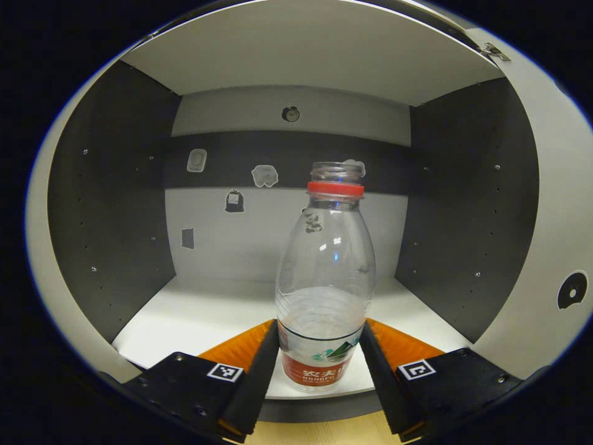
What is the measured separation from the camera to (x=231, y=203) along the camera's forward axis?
0.355 m

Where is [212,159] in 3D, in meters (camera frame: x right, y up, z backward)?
(-0.162, 0.136, -0.336)

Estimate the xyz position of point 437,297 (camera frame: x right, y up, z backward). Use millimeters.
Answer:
(236, -147, -252)

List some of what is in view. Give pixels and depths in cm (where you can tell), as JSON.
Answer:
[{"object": "clear plastic bottle", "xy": [323, 285]}, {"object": "white cabinet shelf", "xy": [195, 315], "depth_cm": 26.2}]

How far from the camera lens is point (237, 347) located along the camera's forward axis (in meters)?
0.093

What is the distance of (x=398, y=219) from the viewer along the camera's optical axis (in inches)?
14.88

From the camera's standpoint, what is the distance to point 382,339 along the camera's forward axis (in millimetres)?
93

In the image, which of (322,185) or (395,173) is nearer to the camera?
(322,185)

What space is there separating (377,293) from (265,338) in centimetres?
30.9

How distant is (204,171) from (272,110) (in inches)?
7.26

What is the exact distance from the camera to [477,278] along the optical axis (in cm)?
17.0

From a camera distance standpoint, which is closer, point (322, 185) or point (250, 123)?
point (322, 185)

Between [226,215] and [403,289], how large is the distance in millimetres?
398

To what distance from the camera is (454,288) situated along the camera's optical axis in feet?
0.704

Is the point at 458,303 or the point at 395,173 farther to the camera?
the point at 395,173

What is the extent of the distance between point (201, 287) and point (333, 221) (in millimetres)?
369

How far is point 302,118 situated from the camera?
33.1cm

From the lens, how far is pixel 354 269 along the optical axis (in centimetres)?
9.4
